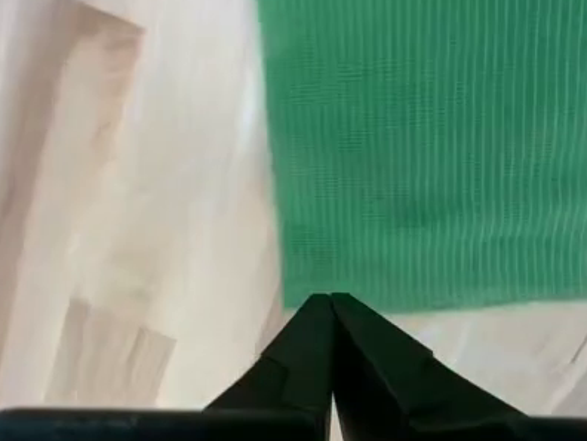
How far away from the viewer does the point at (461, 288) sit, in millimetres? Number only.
165

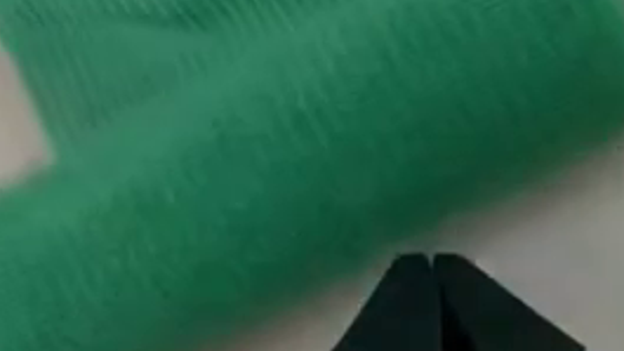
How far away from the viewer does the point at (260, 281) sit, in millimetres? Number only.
120

